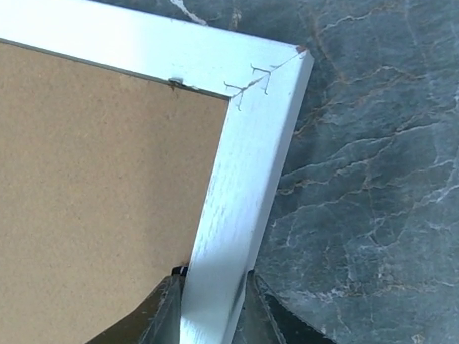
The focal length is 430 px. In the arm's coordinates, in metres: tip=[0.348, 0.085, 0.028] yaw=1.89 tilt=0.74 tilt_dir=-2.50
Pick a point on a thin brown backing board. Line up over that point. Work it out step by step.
Thin brown backing board: pixel (5, 165)
Where the gripper would land: (219, 276)
Offset right in the picture: about -0.088 m
Offset up in the picture: about 0.040 m
Picture right, in the arm's axes = (cos(yaw), sin(yaw)) = (cos(1.89), sin(1.89)) = (-0.314, 0.949)
Picture up, in the arm's axes = (-sin(yaw), cos(yaw)) = (-0.949, -0.314)
Move = offset right * picture right + offset up * picture up = -0.088 * (-0.314, 0.949) + 0.040 * (-0.949, -0.314) = (-0.010, -0.096) m
Goal = tip + move = (0.348, 0.085) + (-0.010, -0.096) = (0.338, -0.011) m
Distance to move = sqrt((-0.010)^2 + (-0.096)^2) = 0.097 m
Lined up already (within 0.02 m)? 0.097 >= 0.02, so no
